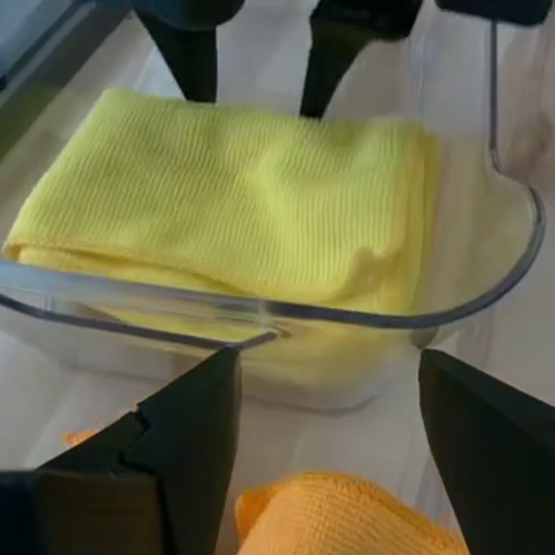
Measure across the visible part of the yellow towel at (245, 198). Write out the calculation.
True size ≈ 14.0 cm
Edges: (45, 174), (429, 221)
Size in the image = sqrt((429 - 45)^2 + (221 - 174)^2) = 387 px
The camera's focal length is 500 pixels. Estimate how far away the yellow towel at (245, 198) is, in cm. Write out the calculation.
Distance from the camera = focal length * true size / size in the image = 500 * 14.0 / 387 = 18.1 cm
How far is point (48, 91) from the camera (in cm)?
25.7
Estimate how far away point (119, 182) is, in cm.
18.2
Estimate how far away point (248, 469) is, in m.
0.175
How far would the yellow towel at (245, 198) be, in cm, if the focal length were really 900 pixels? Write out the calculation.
Distance from the camera = focal length * true size / size in the image = 900 * 14.0 / 387 = 32.6 cm
